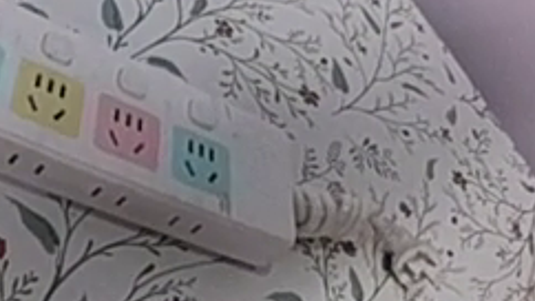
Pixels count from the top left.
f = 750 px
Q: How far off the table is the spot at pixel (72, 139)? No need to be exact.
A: ~0.03 metres
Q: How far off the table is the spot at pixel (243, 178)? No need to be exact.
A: ~0.03 metres
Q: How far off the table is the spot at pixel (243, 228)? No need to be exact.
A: ~0.03 metres
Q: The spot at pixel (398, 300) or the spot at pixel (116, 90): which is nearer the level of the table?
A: the spot at pixel (398, 300)
